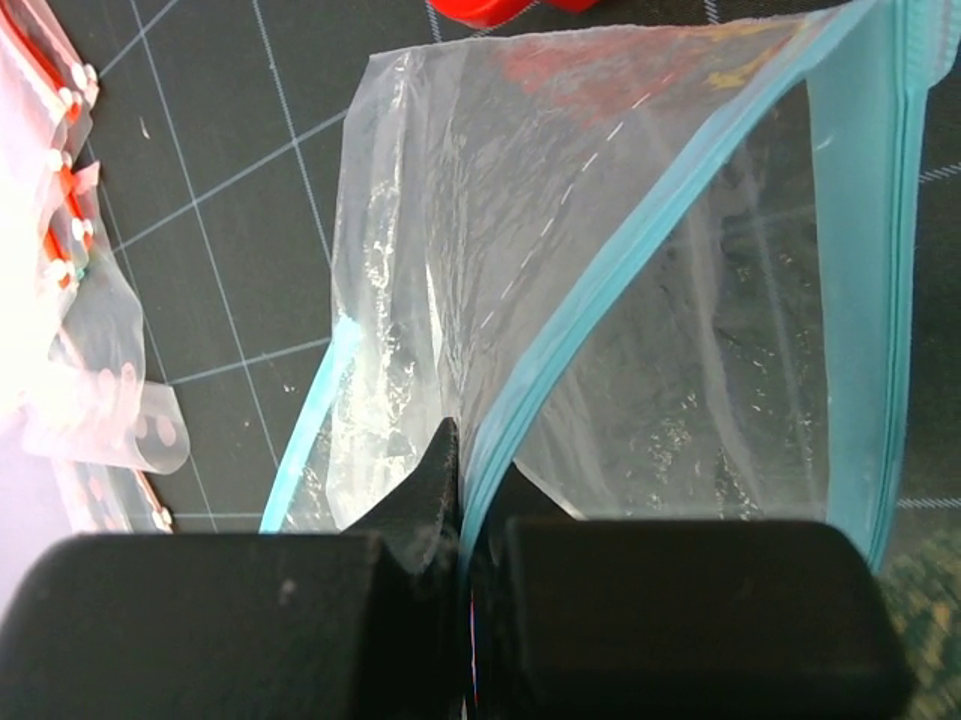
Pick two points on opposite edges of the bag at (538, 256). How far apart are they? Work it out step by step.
Physical size ≈ 25.4 cm
Edge pixels: (337, 231), (909, 303)
Apparent size = √((909 - 337)² + (303 - 231)²) = 577 px
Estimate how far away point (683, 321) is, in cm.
23.1
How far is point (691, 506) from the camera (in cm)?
24.7
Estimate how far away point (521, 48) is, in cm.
23.5
